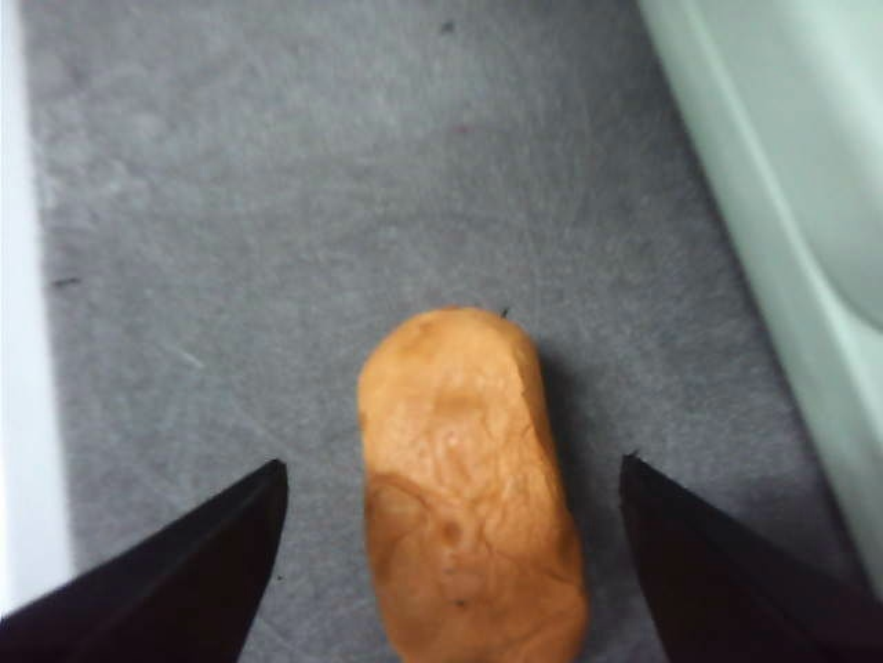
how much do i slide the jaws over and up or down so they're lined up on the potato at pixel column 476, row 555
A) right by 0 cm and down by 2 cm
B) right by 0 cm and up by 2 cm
A) right by 0 cm and down by 2 cm
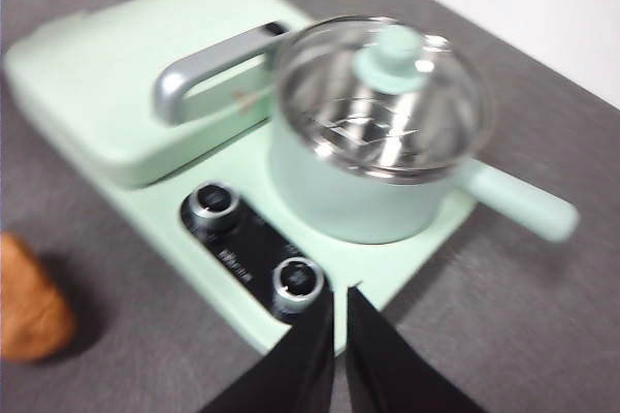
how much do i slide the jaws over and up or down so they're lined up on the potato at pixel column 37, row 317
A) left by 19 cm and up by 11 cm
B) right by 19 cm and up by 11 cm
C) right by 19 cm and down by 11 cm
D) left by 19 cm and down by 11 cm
D) left by 19 cm and down by 11 cm
